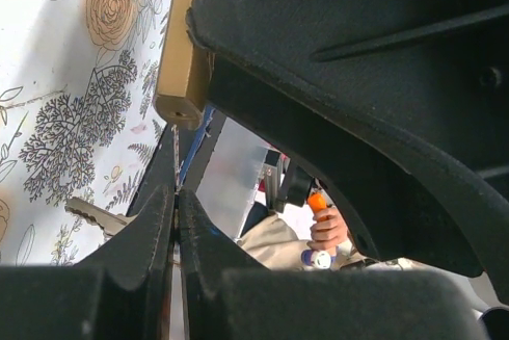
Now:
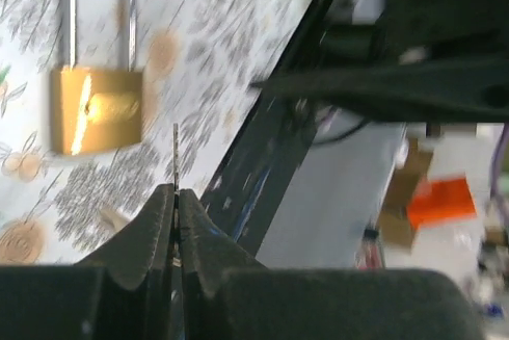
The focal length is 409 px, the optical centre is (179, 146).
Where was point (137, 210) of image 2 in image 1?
[114, 140]
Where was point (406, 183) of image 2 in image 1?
hidden
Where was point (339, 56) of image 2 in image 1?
out of view
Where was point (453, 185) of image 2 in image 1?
hidden
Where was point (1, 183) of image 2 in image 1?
out of view
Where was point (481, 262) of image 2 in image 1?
hidden
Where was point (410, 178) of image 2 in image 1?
hidden
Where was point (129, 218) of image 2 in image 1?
[105, 153]
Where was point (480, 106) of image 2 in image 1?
moved
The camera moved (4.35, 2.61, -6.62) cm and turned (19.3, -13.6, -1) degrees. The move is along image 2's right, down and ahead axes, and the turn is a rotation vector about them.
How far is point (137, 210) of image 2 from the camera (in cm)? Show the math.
Same point in image 1: (114, 140)
Lens distortion: small
Without the rotation = (114, 140) rotated by (-19.3, 13.6, 1) degrees = (211, 282)
Parallax in x = 211 - 137 = 74 px
Pixels from centre = 211 - 179 = 32 px
Depth = (focal length × move right - pixels from centre × move ahead) / parallax = (409 × 4.35 - 32 × (-6.62)) / 74 = (1779.15 - (-211.84)) / 74 = 1990.99 / 74 = 26.9 cm
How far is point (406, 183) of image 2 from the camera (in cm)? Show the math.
Same point in image 1: hidden, so can't triangulate
Depth by eye ≈ 202.8 cm
